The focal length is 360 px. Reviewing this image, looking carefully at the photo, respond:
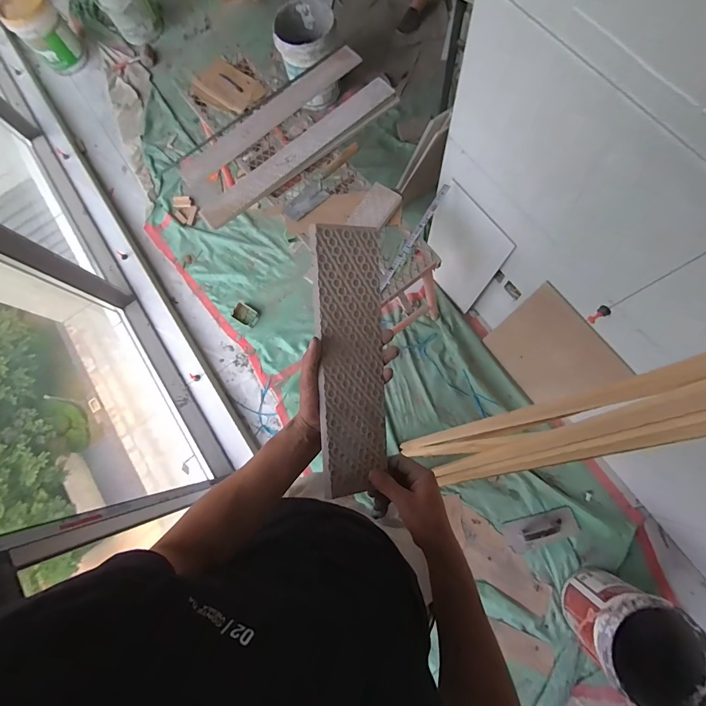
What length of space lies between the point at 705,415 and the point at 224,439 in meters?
1.60

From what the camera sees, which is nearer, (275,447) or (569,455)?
(275,447)

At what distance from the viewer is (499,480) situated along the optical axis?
62.42 inches

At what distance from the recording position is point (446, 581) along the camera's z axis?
1.623 feet

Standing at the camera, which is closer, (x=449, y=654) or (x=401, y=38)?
(x=449, y=654)

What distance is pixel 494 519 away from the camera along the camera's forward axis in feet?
5.08

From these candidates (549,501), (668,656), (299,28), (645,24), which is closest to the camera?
(645,24)

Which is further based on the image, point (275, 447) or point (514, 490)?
point (514, 490)

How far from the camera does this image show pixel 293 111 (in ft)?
4.48

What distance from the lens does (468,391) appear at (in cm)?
165.5

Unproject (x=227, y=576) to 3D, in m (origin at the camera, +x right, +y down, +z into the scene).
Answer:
(-0.164, 0.293, 0.468)

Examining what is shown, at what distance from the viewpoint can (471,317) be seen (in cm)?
171.4

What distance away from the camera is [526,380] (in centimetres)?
149.7

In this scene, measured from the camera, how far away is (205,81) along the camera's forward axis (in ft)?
4.63

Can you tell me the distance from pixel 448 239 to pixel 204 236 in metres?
1.31

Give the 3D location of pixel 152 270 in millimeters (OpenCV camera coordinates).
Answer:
(-1090, -449, 1948)

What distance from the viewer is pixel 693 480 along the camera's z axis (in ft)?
5.37

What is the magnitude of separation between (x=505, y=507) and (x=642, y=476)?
98.0cm

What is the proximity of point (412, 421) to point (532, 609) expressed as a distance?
0.90 meters

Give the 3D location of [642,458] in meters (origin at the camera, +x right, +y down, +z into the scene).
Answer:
(1.571, 0.571, 1.940)

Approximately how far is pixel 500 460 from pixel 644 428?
481 mm

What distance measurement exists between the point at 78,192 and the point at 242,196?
1.52 m

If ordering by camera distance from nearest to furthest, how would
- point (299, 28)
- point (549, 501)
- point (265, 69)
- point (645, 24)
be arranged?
point (645, 24) < point (549, 501) < point (299, 28) < point (265, 69)
